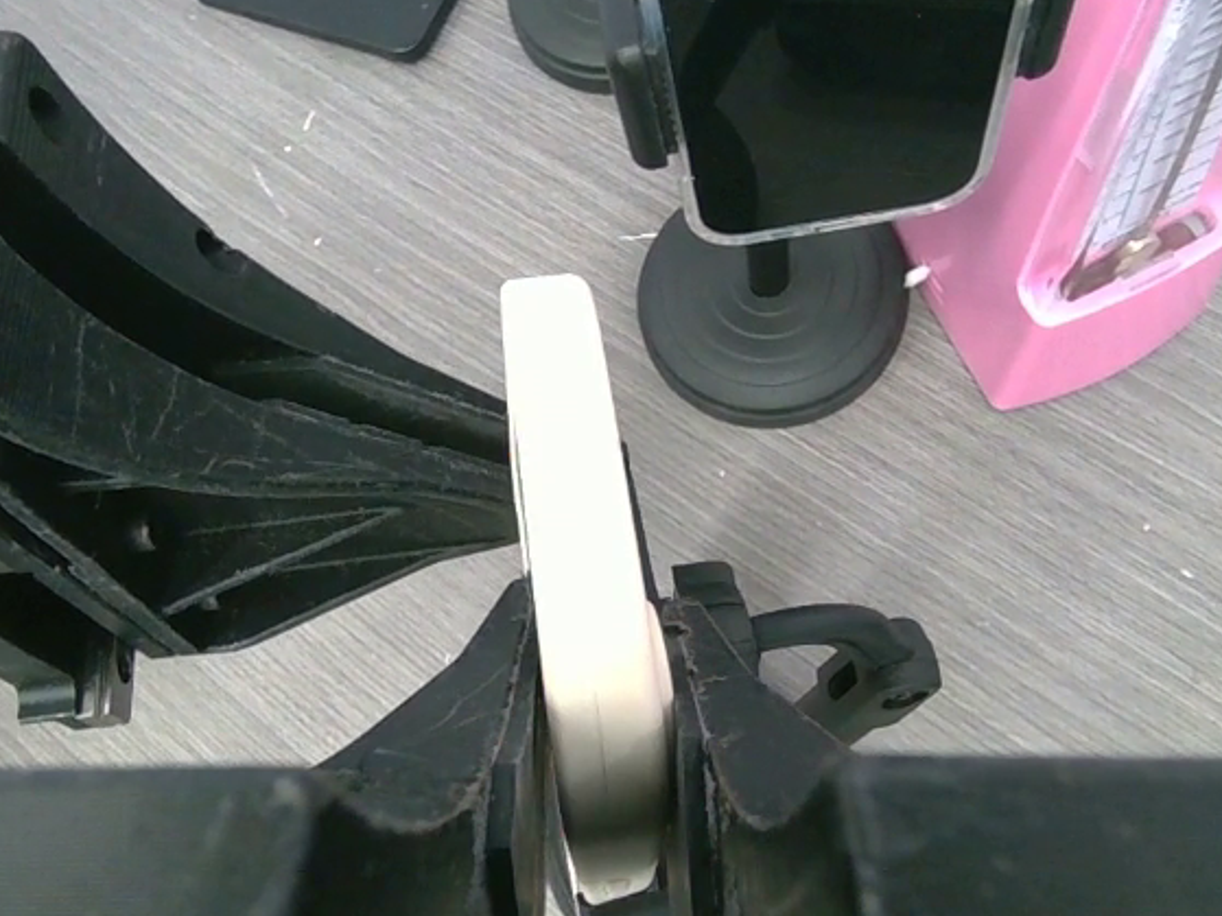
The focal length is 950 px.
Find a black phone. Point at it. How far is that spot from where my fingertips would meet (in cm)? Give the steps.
Where the fingertips would meet: pixel (615, 615), depth ~ 14.9 cm
Black phone: pixel (838, 77), depth ~ 20.1 cm
Forward = object depth - fingertip depth = 20.1 - 14.9 = 5.2 cm
Right of the fingertips ~ 4.7 cm
Down from the fingertips ~ -10.9 cm
Straight-line distance = sqrt(forward**2 + right**2 + down**2) = sqrt(5.2**2 + 4.7**2 + (-10.9)**2) = 13.0 cm
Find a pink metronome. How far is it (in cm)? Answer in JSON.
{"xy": [1076, 259], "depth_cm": 30.4}
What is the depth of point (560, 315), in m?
0.120
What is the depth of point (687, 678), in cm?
10.8
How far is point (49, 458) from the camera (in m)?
0.132
